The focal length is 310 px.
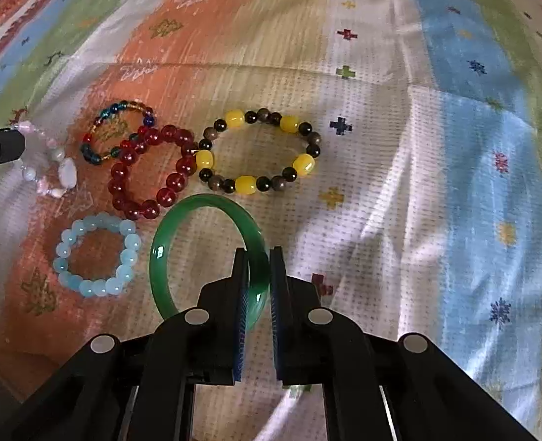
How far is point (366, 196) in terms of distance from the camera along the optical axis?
19.0 centimetres

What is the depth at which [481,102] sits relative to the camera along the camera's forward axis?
21.0cm

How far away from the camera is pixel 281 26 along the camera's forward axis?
250 millimetres

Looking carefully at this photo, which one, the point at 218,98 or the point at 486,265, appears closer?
the point at 486,265

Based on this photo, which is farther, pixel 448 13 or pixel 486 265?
pixel 448 13

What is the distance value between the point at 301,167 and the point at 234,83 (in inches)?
3.80

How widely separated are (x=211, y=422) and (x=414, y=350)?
13.7cm

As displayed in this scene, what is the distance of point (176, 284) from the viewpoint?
0.586ft

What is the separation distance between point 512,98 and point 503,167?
0.308ft

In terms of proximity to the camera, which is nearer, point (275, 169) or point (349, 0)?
point (275, 169)

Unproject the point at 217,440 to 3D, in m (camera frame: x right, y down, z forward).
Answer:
(-0.029, 0.130, 0.142)

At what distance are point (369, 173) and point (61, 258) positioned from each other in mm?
227

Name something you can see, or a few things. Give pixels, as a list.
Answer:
- green bangle (165,249)
- light blue bead bracelet (97,254)
- pale pink-and-white bead bracelet (51,170)

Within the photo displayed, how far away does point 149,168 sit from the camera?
207mm

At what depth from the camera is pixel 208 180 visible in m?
0.199

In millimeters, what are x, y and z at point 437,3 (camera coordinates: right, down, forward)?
(217, -267, 269)

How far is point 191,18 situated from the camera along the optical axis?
26.6 centimetres

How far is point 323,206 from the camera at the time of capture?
19.0 centimetres
